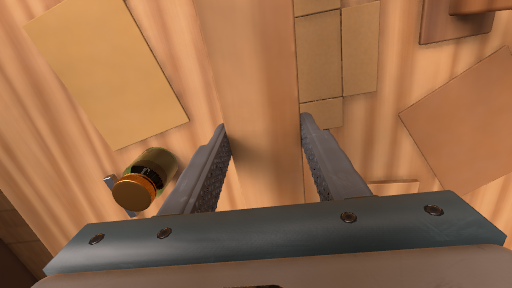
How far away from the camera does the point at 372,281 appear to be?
1.98 inches

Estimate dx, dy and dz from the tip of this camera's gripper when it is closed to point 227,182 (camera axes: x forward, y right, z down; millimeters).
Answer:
(232, -63, 86)

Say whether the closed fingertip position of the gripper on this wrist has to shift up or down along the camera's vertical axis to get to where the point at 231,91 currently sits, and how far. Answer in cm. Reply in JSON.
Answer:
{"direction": "up", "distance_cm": 2.5}

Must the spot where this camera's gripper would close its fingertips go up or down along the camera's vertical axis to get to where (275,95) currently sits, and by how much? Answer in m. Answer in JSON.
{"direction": "up", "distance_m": 0.023}

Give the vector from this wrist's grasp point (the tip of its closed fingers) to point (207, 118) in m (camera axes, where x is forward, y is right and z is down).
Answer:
(0.178, -0.090, -0.031)

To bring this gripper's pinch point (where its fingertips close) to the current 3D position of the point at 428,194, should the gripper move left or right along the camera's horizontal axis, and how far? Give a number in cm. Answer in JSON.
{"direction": "right", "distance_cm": 4.7}

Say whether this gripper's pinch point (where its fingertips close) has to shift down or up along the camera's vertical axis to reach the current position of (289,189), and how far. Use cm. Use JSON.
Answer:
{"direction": "down", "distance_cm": 5.5}

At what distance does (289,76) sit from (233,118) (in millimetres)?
52

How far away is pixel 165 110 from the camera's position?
37.7 centimetres

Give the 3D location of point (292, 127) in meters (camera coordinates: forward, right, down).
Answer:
(0.179, 0.029, -0.013)

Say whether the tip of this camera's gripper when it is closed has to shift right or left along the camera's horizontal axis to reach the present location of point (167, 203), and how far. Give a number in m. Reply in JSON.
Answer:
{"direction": "left", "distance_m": 0.050}

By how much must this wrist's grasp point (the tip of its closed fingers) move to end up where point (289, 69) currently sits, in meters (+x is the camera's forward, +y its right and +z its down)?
(-0.052, 0.015, -0.038)

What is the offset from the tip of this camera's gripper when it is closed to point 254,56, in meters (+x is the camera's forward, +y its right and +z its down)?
(-0.056, -0.009, -0.046)

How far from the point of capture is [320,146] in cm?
13.6

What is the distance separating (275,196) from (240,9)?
156 millimetres

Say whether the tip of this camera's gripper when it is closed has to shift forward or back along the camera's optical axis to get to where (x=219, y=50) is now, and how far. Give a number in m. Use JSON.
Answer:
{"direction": "back", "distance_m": 0.057}

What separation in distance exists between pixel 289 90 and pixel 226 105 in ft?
0.16

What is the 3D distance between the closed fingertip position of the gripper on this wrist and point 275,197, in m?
0.07

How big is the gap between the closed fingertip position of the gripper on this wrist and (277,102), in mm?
44

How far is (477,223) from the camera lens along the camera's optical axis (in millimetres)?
60
